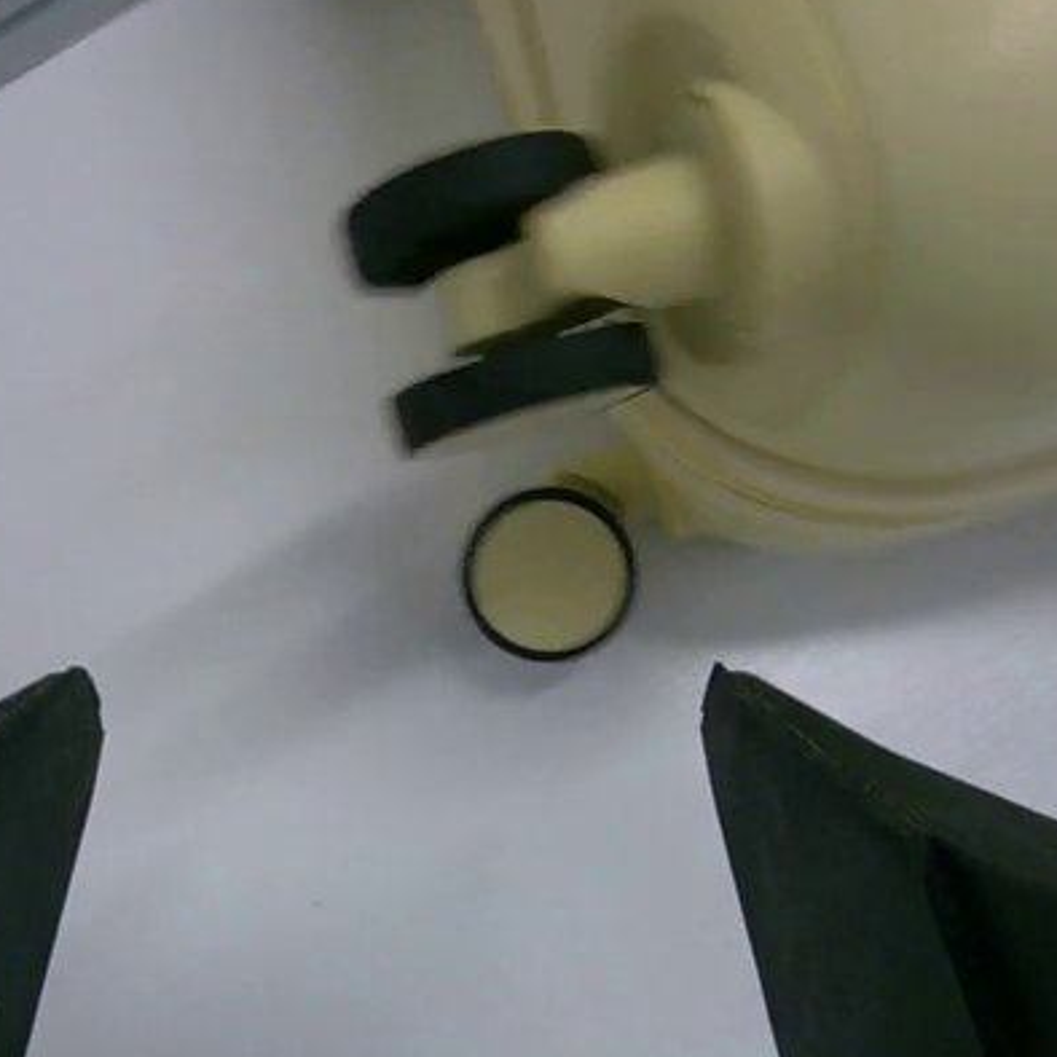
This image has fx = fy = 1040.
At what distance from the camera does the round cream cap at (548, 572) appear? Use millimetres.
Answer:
337
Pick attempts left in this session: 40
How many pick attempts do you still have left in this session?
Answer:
I have 40 pick attempts left in this session.
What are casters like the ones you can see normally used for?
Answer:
Rolling things around
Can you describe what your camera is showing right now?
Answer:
A cream-coloured object with a curved body lies at the upper right of a pale, plain surface, with black-rimmed caster wheels sticking out from it. Two dark gripper fingers reach in from the lower left and lower right corners, with nothing held between them. The picture is a little blurry, and soft shadows fall across the surface.
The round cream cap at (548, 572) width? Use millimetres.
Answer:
56
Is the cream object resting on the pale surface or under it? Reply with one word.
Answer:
On
